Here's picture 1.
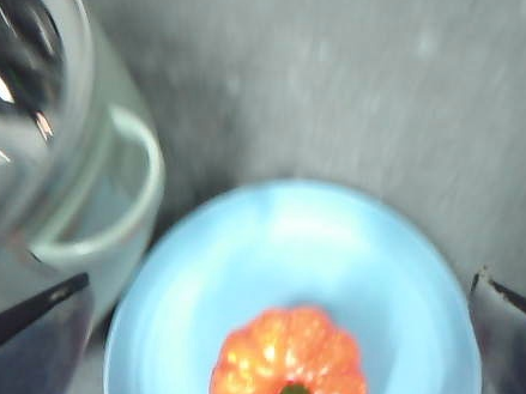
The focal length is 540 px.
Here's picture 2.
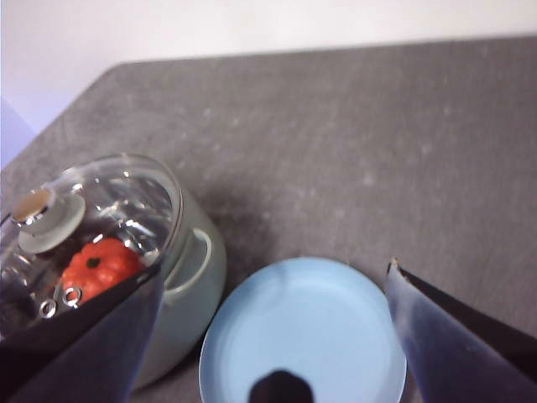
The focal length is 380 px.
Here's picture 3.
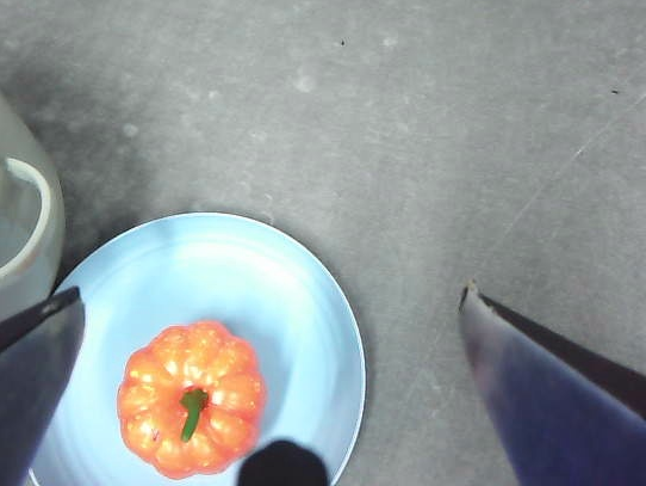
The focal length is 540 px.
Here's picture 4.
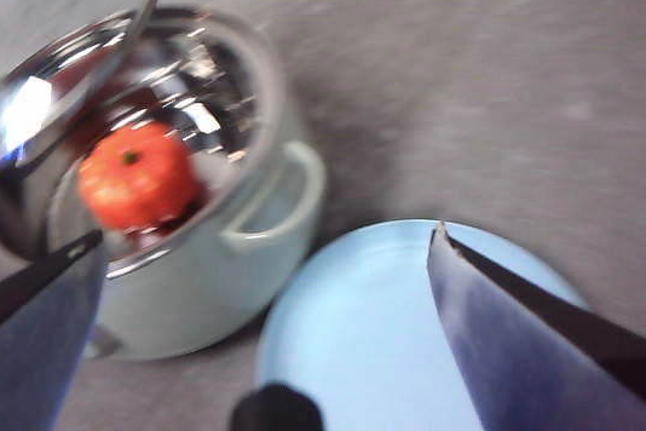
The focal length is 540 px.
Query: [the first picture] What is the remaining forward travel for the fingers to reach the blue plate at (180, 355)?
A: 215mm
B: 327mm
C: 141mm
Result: C: 141mm
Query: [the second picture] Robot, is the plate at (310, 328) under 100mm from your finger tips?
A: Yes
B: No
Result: A: Yes
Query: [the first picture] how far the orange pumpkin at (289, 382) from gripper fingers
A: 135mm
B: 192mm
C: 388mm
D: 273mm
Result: A: 135mm
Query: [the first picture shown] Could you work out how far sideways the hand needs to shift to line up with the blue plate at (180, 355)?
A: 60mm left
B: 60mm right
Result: A: 60mm left
